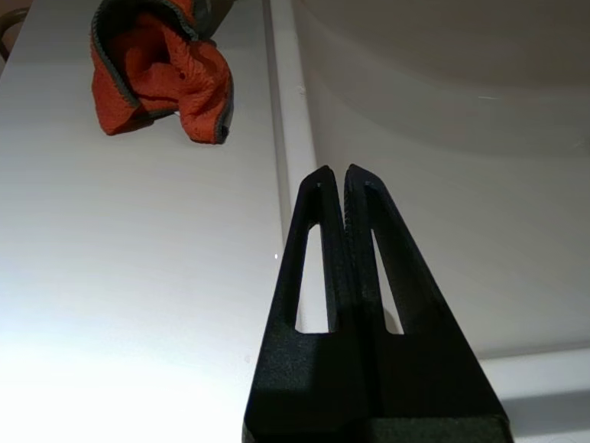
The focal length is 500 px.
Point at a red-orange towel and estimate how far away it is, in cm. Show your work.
Location: (160, 69)
Opposite edges: (94, 63), (226, 63)
Span in pixels = 226 − 94 = 132 px
Real span ≈ 9.7 cm
Distance from the camera = focal length × real span / span in pixels = 500 × 9.7 / 132 = 36.7 cm
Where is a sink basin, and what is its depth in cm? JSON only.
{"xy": [463, 59], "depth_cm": 45.1}
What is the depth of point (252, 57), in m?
0.42
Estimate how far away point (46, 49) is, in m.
0.44
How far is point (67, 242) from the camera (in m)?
0.32
